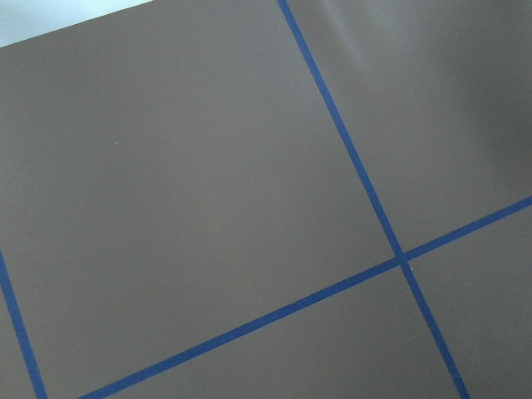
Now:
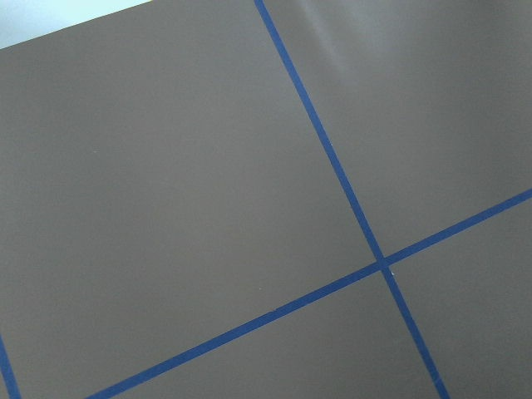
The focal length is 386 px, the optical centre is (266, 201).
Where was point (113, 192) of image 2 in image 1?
[135, 184]
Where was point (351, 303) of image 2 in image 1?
[370, 298]
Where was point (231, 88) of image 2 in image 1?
[252, 82]
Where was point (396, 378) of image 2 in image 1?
[415, 373]
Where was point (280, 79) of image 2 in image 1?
[300, 73]
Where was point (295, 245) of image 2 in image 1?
[314, 239]
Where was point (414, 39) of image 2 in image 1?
[434, 35]
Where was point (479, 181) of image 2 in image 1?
[498, 178]
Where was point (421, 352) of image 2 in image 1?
[439, 347]
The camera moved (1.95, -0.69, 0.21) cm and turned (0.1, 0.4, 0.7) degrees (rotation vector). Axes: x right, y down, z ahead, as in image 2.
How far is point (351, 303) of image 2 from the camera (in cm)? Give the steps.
Same point in image 1: (370, 298)
Lens distortion: small
Corrected for the turn = (370, 298) rotated by (-0.1, -0.4, -0.7) degrees = (368, 297)
Shift in x = 368 - 351 = 17 px
Pixels from centre = 368 - 266 = 102 px
Depth = (focal length × move right - pixels from centre × move ahead) / shift = (386 × 1.95 - 102 × 0.21) / 17 = (752.7 - 21.42) / 17 = 731.28 / 17 = 43.0 cm
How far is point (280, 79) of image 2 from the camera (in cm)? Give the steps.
Same point in image 1: (300, 73)
Lens distortion: small
Corrected for the turn = (300, 73) rotated by (-0.1, -0.4, -0.7) degrees = (296, 73)
Shift in x = 296 - 280 = 16 px
Pixels from centre = 296 - 266 = 30 px
Depth = (focal length × move right - pixels from centre × move ahead) / shift = (386 × 1.95 - 30 × 0.21) / 16 = (752.7 - 6.3) / 16 = 746.4 / 16 = 46.6 cm
